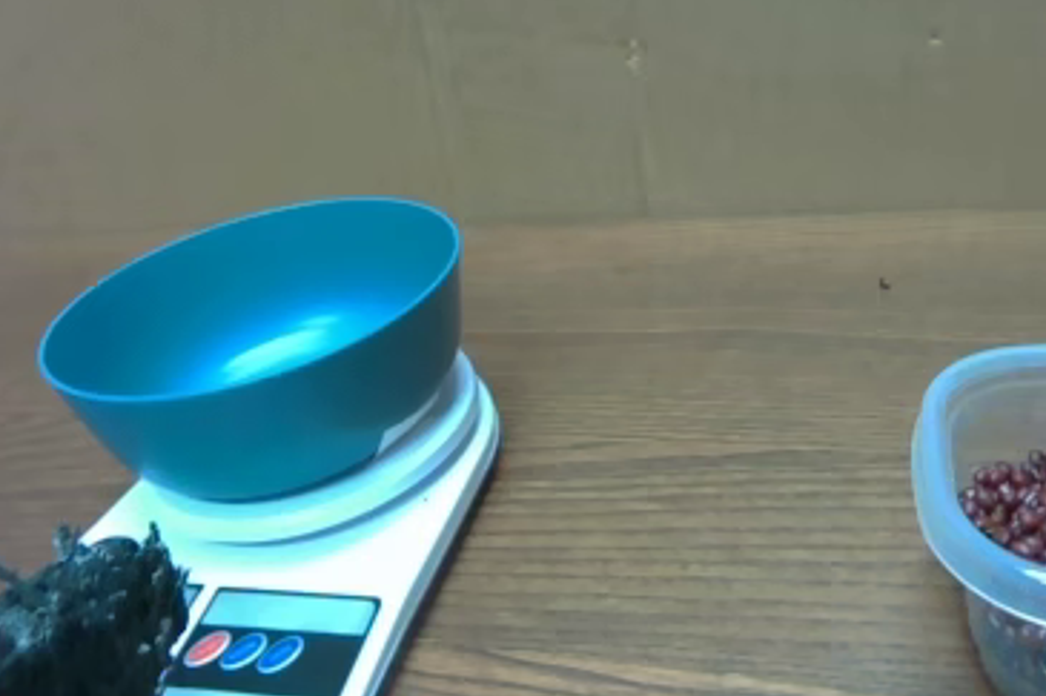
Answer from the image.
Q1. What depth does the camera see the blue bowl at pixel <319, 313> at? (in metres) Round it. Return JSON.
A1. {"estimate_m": 0.46}

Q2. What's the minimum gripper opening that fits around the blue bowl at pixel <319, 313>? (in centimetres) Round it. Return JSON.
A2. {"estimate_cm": 14}

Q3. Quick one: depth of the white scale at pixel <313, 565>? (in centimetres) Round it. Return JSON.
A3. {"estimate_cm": 34}

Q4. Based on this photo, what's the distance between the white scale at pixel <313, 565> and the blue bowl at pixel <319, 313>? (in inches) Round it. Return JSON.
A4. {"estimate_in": 6}

